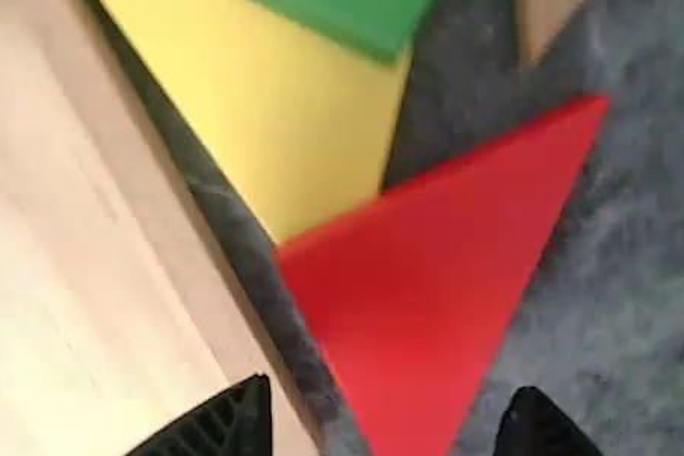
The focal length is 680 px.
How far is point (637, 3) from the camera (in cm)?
12.8
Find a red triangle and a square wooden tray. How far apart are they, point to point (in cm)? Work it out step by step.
Red triangle: pixel (406, 286), depth ≈ 13.4 cm
Square wooden tray: pixel (35, 301), depth ≈ 15.4 cm
Offset across the image ≈ 8.0 cm
Depth offset = 15.4 - 13.4 = 2.0 cm
Total distance = √(offset across the image² + depth offset²) = √(8.0² + 2.0²) = 8.2 cm
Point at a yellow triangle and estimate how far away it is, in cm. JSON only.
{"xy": [290, 109], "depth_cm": 13.2}
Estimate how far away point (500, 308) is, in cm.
13.5
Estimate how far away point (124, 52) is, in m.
0.140
